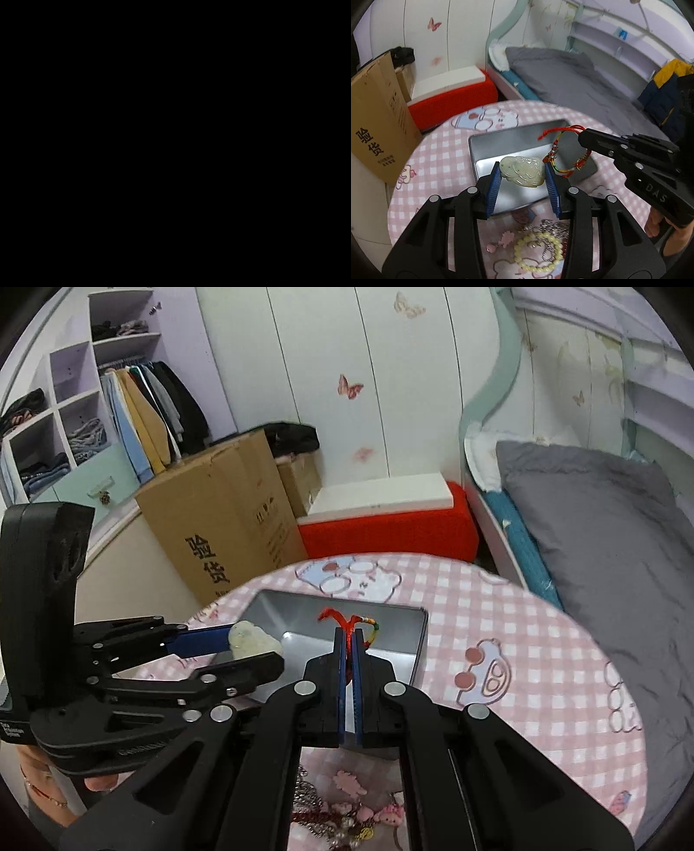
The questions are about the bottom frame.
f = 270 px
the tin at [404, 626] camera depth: 19.0 cm
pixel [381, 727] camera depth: 6.6 cm
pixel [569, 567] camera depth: 48.7 cm
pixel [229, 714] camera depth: 6.3 cm
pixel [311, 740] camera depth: 6.5 cm
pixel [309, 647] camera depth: 24.5 cm
